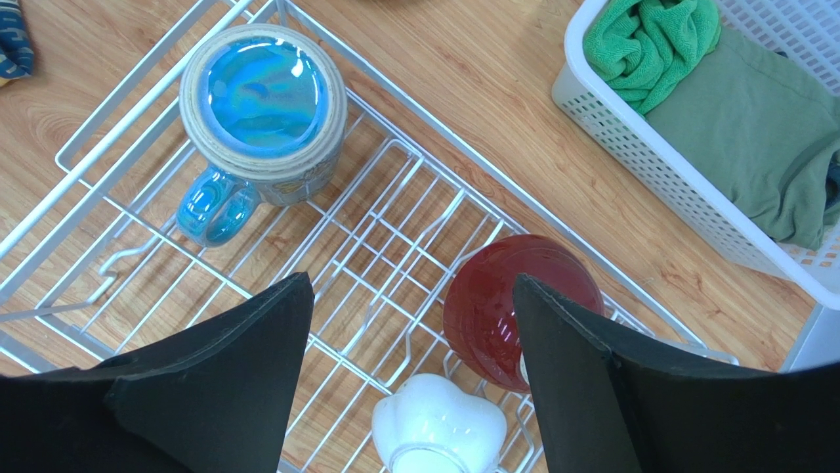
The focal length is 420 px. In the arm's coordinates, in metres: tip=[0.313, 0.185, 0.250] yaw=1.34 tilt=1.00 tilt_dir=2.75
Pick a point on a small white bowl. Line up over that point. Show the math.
Small white bowl: at (438, 426)
Where the gripper would land: (357, 281)
Offset right in the picture ≈ 0.045 m
Offset up in the picture ≈ -0.093 m
Picture right, in the arm's axes = (cos(yaw), sin(yaw)) = (cos(1.34), sin(1.34)) = (0.229, 0.973)
Picture up, in the arm's axes = (-sin(yaw), cos(yaw)) = (-0.973, 0.229)
Move = offset right × picture right + offset up × picture up = 0.045 × (0.229, 0.973) + (-0.093) × (-0.973, 0.229) = (0.101, 0.022) m
Goal = tip + move = (0.313, 0.185) + (0.101, 0.022) = (0.414, 0.207) m
Length of the move = √(0.101² + 0.022²) = 0.103 m
Lined up already (within 0.02 m)? 0.103 ≥ 0.02, so no
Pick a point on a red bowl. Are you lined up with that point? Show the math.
Red bowl: at (480, 320)
Where the gripper would land: (357, 281)
Offset right in the picture ≈ 0.072 m
Offset up in the picture ≈ -0.026 m
Picture right, in the arm's axes = (cos(yaw), sin(yaw)) = (cos(1.34), sin(1.34)) = (0.229, 0.973)
Picture up, in the arm's axes = (-sin(yaw), cos(yaw)) = (-0.973, 0.229)
Move = offset right × picture right + offset up × picture up = 0.072 × (0.229, 0.973) + (-0.026) × (-0.973, 0.229) = (0.042, 0.064) m
Goal = tip + move = (0.313, 0.185) + (0.042, 0.064) = (0.355, 0.249) m
Length of the move = √(0.042² + 0.064²) = 0.077 m
Lined up (within 0.02 m)? 0.077 ≥ 0.02, so no
